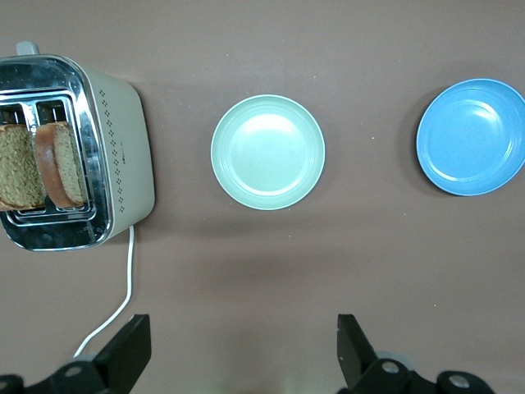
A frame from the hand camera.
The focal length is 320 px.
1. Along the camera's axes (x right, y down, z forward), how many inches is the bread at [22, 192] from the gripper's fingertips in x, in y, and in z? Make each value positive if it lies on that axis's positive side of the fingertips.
(-11.8, -2.8, 9.4)
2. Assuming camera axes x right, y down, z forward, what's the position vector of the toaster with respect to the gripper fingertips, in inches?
(-10.2, -7.9, 8.8)
